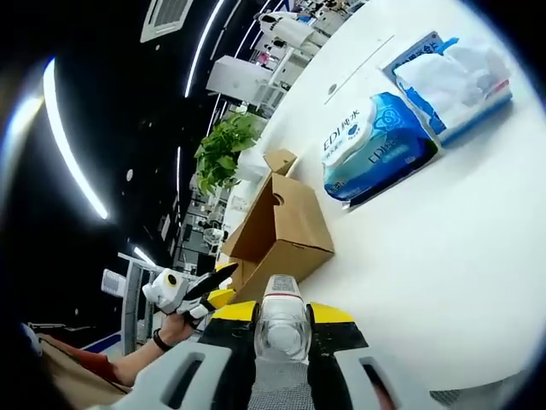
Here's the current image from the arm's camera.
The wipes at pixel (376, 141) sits 6 in from the camera.
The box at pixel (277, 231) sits 9 in from the camera.
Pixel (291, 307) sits 4 in from the camera.
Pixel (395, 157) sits 6 in from the camera.
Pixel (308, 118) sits 19 in from the camera.
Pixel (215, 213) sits 216 in from the camera.
